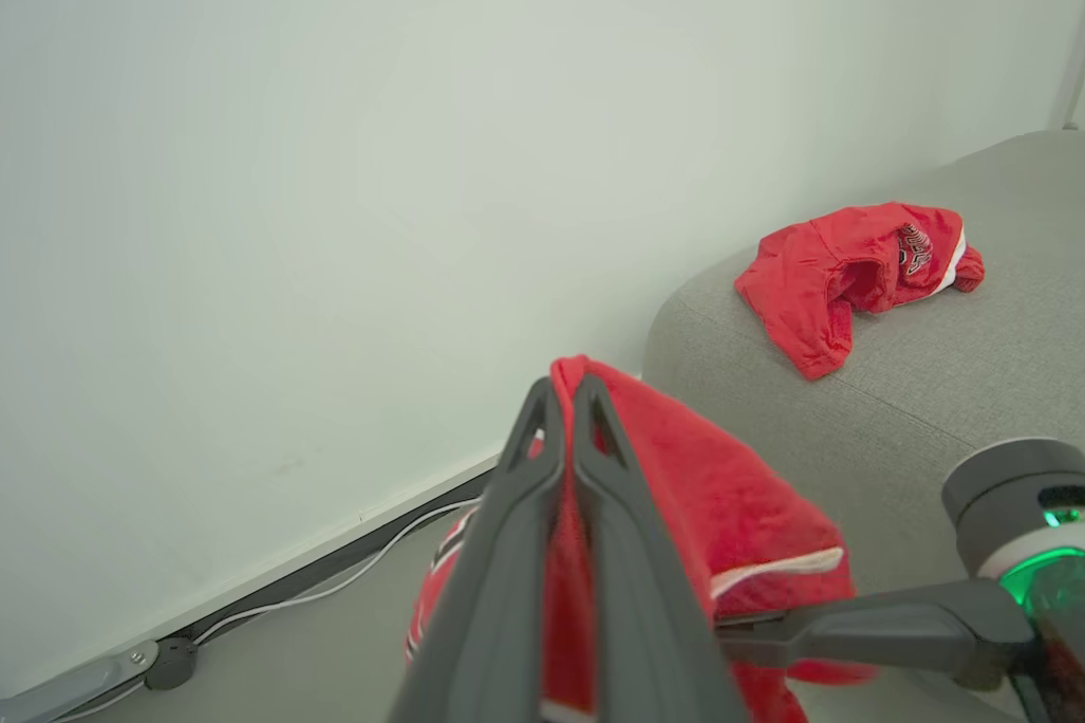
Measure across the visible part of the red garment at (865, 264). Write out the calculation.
Actual size: about 19.9 cm
Edge pixels: (765, 324), (955, 212)
Apparent size = sqrt((955 - 765)^2 + (324 - 212)^2) = 221 px
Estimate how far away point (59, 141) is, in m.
0.366
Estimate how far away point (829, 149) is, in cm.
86.5
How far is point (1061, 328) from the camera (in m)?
0.397
